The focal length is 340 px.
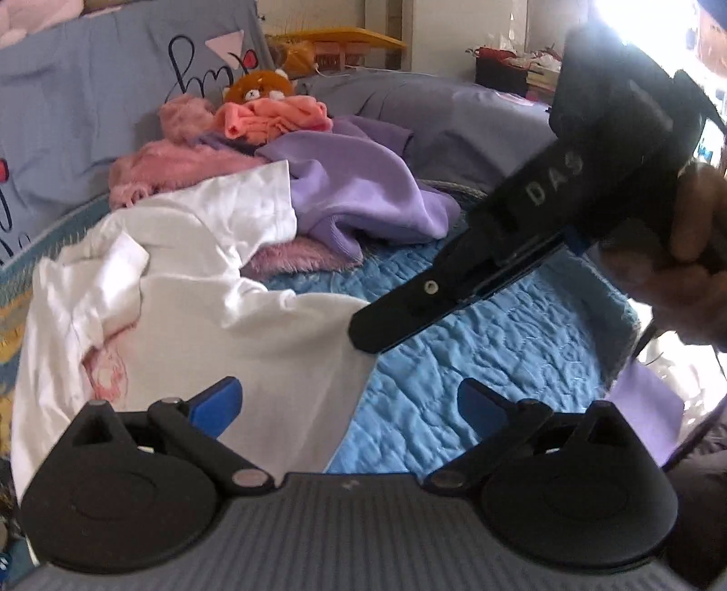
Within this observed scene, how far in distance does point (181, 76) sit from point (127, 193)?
404 mm

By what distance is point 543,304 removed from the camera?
321 millimetres

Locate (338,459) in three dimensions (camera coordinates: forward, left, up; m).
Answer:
(0.205, 0.007, -0.106)

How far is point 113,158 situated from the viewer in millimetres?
506

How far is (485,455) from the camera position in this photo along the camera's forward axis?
0.067 m

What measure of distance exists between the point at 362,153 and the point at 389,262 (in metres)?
0.144

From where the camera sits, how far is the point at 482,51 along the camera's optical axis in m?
0.656

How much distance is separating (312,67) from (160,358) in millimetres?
755

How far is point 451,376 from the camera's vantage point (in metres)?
0.254

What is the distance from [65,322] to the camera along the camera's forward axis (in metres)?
0.236

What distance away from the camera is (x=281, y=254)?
0.319 m

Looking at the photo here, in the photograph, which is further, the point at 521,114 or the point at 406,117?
the point at 406,117

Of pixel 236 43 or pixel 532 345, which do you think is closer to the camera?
pixel 532 345

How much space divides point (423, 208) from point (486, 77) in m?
0.679

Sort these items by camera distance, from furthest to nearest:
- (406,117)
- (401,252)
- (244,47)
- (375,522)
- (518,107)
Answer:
(244,47) > (406,117) > (518,107) > (401,252) > (375,522)

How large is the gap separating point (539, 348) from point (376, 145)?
0.295m

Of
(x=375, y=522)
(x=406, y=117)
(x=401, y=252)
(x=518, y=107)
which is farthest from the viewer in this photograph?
(x=406, y=117)

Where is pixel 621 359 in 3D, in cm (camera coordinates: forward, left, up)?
(27.2, -29.3, -6.6)

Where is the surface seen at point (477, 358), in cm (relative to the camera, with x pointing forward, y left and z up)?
(27.1, -11.0, -5.2)

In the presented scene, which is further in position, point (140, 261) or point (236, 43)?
point (236, 43)

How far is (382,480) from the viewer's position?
6.0 centimetres

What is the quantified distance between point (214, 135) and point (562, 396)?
1.843 ft

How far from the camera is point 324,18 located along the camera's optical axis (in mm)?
888
